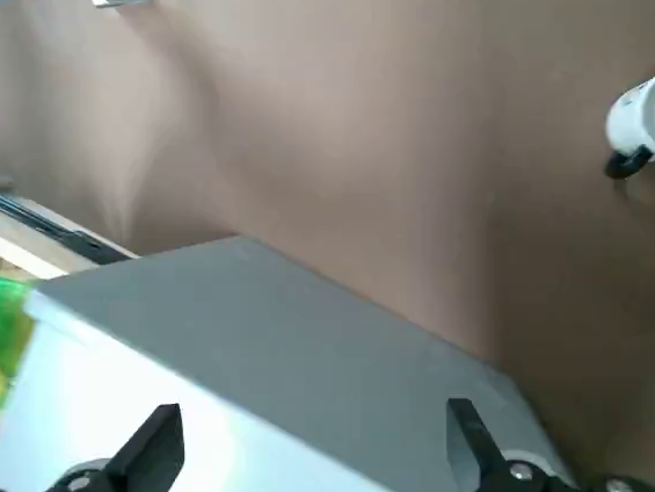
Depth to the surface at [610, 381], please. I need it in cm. 53.7
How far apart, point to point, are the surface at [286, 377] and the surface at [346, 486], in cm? 8.2
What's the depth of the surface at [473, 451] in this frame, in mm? 106
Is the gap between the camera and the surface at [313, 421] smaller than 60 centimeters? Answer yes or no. Yes
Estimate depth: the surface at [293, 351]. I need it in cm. 33.7
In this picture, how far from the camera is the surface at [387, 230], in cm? 56.9
